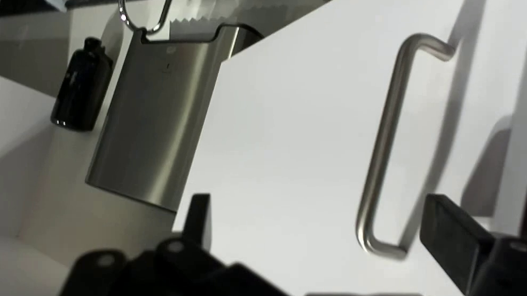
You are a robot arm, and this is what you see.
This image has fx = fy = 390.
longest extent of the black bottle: 30 cm
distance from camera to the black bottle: 122 cm
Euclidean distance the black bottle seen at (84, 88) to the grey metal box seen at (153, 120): 53 cm
